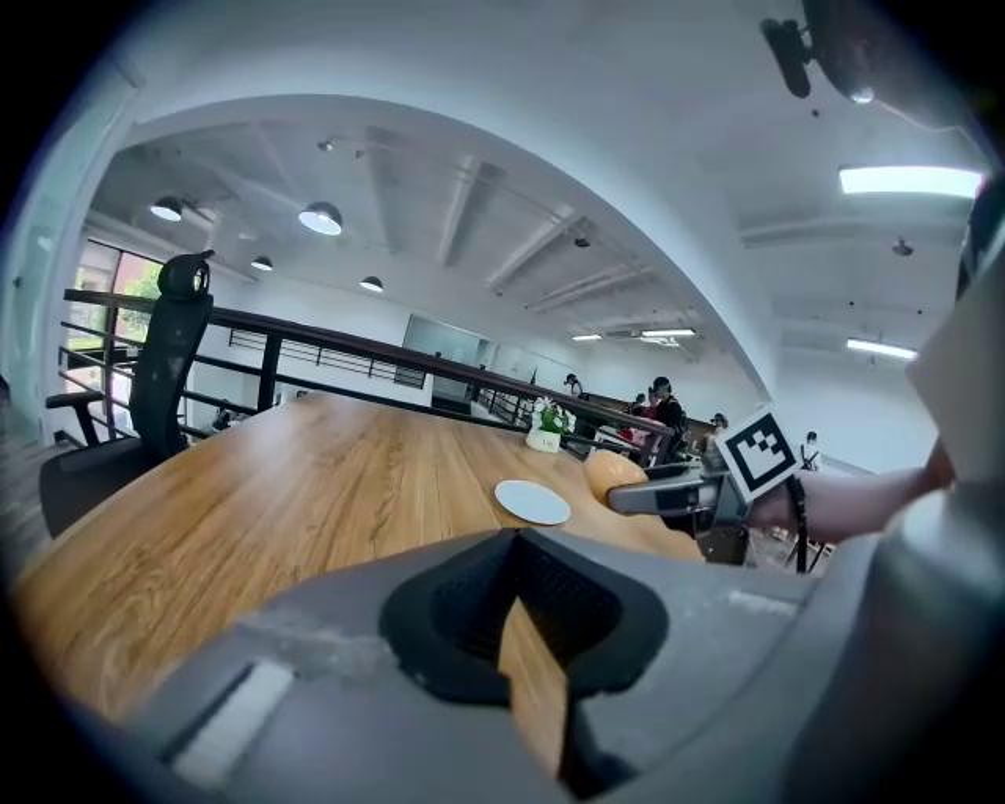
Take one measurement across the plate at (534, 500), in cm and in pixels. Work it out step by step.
Physical size ≈ 15.5 cm
Opposite edges: (495, 488), (569, 518)
Apparent size = √((569 − 495)² + (518 − 488)²) = 80 px
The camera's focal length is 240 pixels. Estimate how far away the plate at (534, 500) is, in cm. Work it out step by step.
Distance from the camera = focal length × physical size / apparent size = 240 × 15.5 / 80 = 46.5 cm
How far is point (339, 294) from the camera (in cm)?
454.3
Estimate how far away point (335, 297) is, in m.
4.506
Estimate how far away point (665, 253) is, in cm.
125.9
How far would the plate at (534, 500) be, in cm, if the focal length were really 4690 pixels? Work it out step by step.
Distance from the camera = focal length × physical size / apparent size = 4690 × 15.5 / 80 = 908.7 cm
